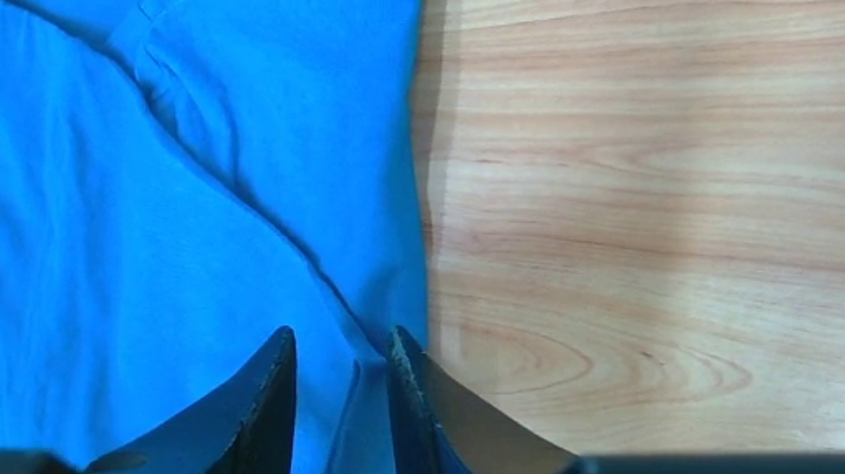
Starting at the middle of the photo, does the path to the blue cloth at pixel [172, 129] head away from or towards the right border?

away from

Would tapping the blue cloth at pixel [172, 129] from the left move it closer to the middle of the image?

yes

